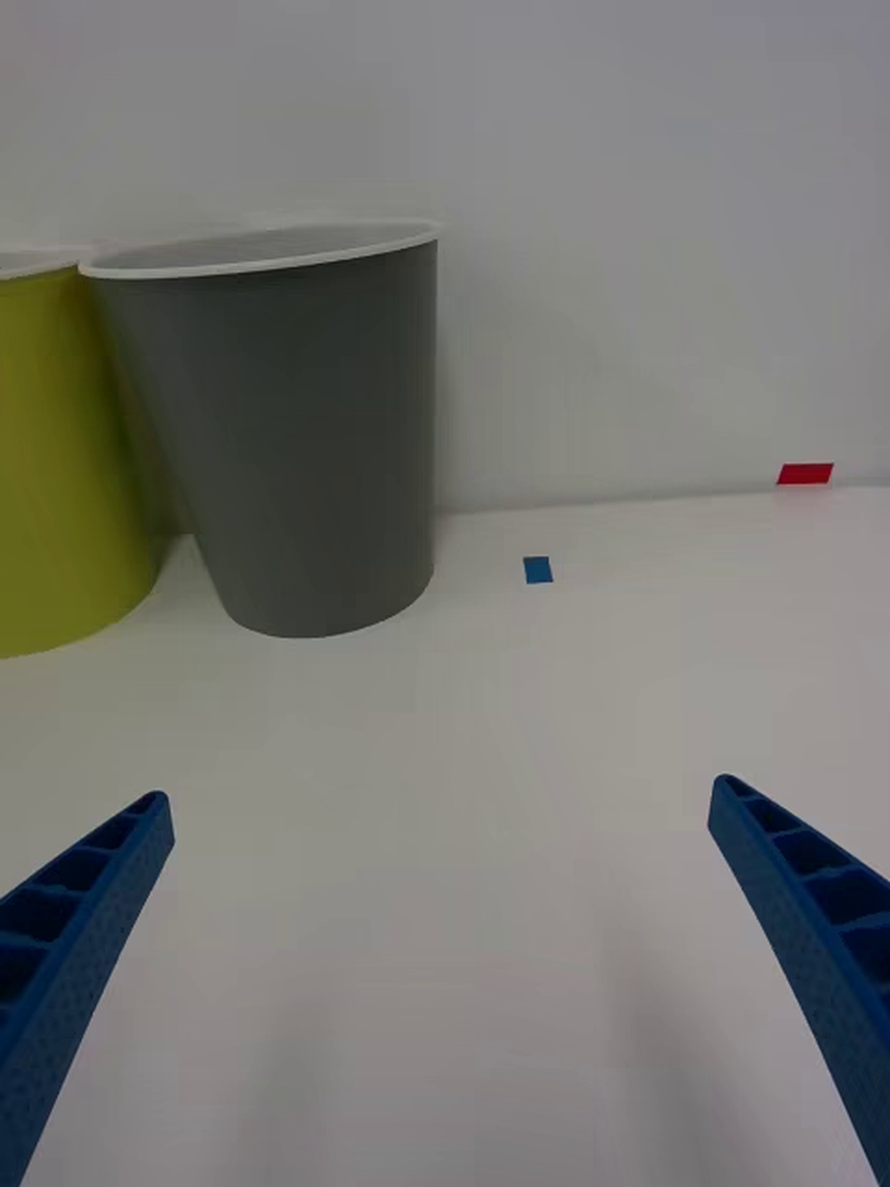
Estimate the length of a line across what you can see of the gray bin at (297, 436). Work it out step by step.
Real span: about 28.8 cm
Edge pixels: (257, 226), (277, 635)
Apparent span = sqrt((277 - 257)^2 + (635 - 226)^2) = 409 px
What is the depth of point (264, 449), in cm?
39.9
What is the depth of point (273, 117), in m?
0.476
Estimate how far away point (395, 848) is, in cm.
33.1
